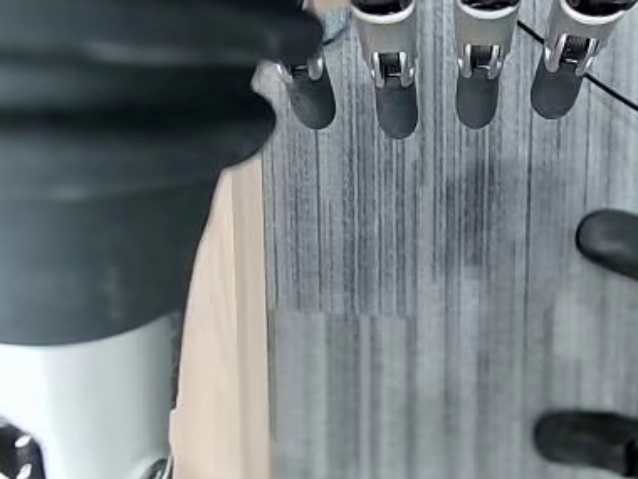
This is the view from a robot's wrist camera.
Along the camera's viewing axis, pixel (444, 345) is 64 centimetres out.
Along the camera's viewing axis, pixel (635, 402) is 57 centimetres out.
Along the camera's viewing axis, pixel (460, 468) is 65 centimetres out.
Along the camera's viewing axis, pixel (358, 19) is 14 centimetres out.
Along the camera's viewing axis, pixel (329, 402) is 70 centimetres out.
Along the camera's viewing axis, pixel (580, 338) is 58 centimetres out.
